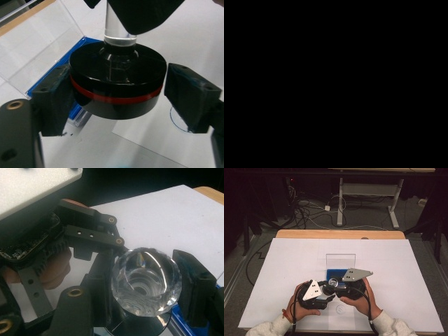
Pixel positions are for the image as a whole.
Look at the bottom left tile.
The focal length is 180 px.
> Hey, how wide's the crystal knob located at (x=145, y=283)? [cm]
Looks like 3.4 cm.
> Along the viewing direction, how far away is the crystal knob located at (x=145, y=283)? [cm]
Roughly 8.9 cm.
